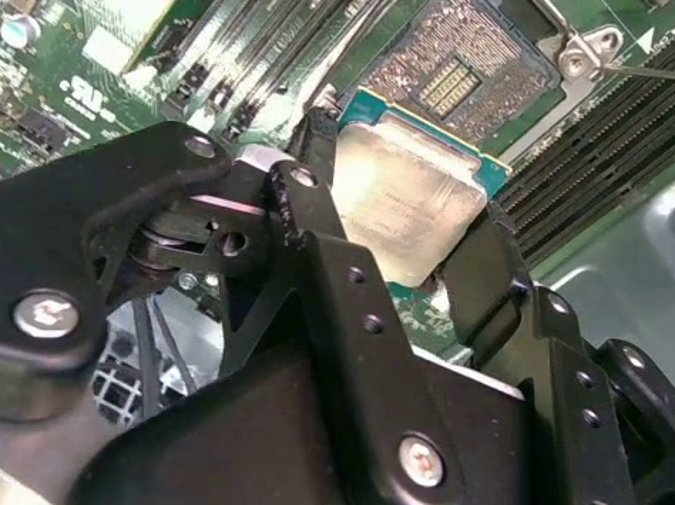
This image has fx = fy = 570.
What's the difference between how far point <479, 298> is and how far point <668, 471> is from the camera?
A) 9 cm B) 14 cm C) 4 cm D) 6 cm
C)
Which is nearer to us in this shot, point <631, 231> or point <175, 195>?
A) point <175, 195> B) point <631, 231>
A)
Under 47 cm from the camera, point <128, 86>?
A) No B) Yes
B)
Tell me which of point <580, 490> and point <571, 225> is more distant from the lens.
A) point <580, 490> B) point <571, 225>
B)
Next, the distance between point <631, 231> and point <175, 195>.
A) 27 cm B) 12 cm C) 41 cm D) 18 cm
D)
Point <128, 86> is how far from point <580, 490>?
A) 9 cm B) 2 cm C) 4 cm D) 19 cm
D)
